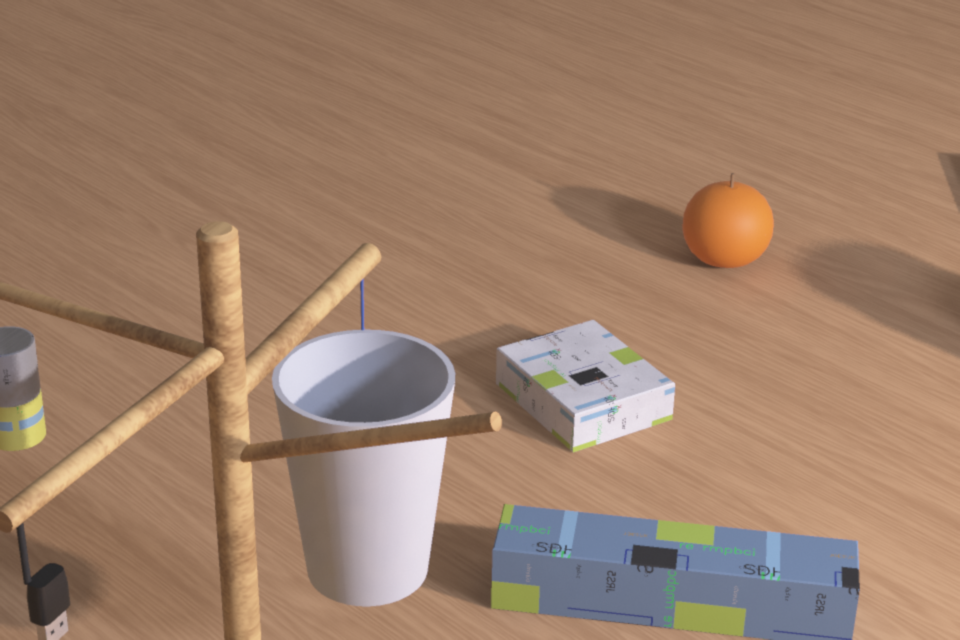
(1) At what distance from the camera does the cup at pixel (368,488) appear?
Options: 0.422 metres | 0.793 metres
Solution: 0.793 metres
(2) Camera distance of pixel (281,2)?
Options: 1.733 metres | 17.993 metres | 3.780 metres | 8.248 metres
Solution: 1.733 metres
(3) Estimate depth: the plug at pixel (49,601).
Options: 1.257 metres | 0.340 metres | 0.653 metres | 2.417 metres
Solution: 0.653 metres
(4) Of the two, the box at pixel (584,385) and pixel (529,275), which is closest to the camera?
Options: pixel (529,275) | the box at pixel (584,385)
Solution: the box at pixel (584,385)
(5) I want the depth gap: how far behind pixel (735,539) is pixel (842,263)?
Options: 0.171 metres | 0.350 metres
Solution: 0.350 metres
